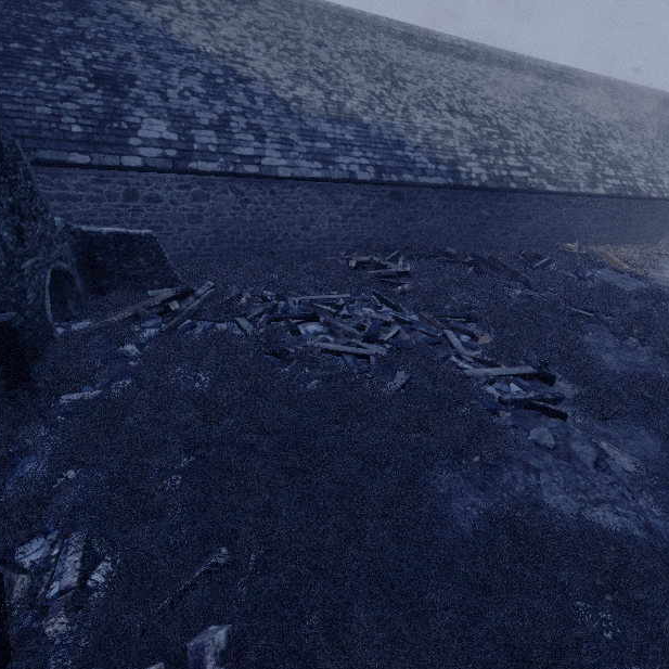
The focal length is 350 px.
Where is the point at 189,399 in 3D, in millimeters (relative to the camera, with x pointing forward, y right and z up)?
(4845, -2033, -904)

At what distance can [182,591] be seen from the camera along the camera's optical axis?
110 inches

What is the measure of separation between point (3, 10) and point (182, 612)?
14.7 meters

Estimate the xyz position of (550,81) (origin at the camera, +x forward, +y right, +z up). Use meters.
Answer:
(19.00, 11.87, 13.93)

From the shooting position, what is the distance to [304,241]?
11.7 meters

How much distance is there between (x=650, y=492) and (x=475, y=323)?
4.50 meters

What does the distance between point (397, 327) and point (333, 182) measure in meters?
6.14

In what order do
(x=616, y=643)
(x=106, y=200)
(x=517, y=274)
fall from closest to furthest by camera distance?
(x=616, y=643), (x=106, y=200), (x=517, y=274)

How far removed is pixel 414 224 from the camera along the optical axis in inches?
519

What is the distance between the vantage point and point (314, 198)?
1124 centimetres

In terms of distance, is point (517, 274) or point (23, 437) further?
point (517, 274)

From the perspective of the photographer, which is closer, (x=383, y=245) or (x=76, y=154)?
(x=76, y=154)

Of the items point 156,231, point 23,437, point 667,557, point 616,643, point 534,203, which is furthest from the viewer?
point 534,203

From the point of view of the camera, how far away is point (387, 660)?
2.47 m

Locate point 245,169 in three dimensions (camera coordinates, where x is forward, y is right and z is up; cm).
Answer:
(992, -257, 477)

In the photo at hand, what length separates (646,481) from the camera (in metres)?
4.56

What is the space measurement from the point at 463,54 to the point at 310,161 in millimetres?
12447

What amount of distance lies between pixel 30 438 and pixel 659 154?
96.8 ft

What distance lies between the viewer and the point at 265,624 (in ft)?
8.25

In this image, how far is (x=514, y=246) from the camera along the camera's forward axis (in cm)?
1579

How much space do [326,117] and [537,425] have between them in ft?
37.5

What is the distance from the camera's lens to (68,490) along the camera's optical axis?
3.51 metres

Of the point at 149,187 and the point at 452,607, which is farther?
the point at 149,187
